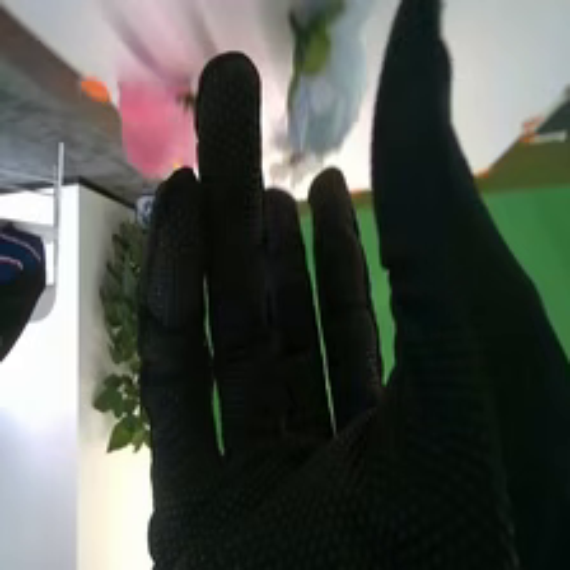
Can you tell how far the pale bluish flower at [329, 103] is from the camera? Use mm. -> About 136 mm
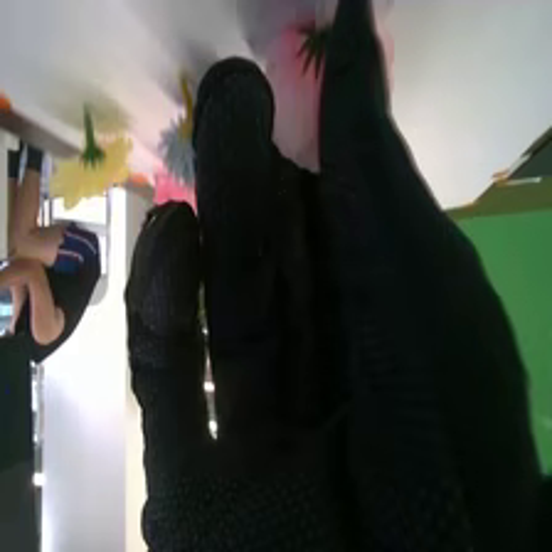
Can you tell how far the bluish flower at [176, 154] is from the camera? Use mm. -> About 139 mm
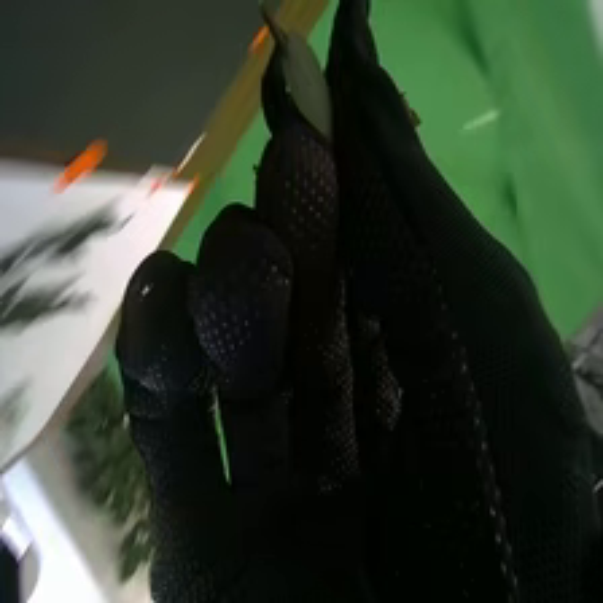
Can you tell how far the point at [82, 125] is from the camera? Use mm. -> About 175 mm
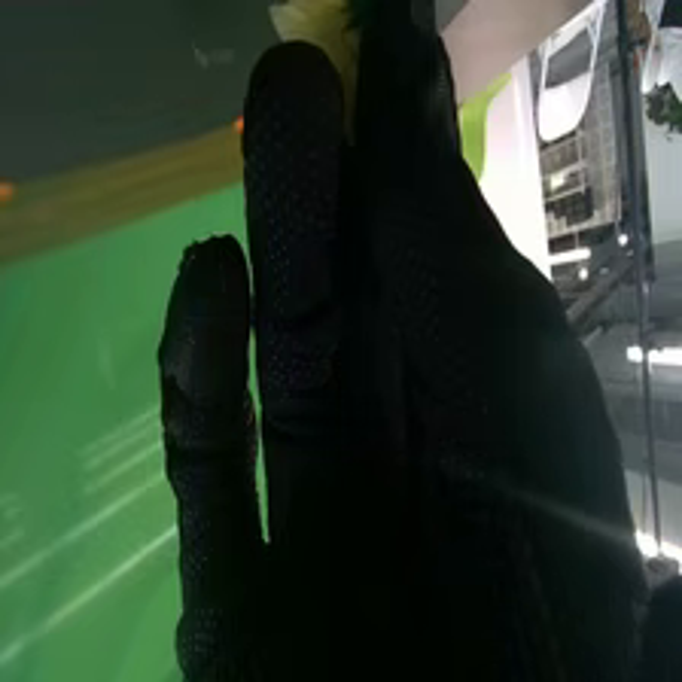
Can you tell how far the point at [235, 123] is from the camera? Use mm. -> About 259 mm
